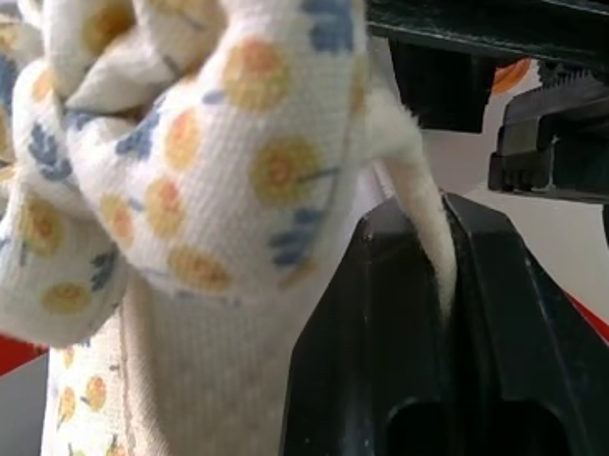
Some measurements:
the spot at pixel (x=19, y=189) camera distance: 6.5 centimeters
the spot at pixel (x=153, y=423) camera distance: 10.1 centimeters
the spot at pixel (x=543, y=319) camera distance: 6.2 centimeters
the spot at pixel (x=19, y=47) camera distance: 6.9 centimeters
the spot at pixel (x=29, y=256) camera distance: 6.6 centimeters
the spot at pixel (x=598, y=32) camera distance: 7.9 centimeters
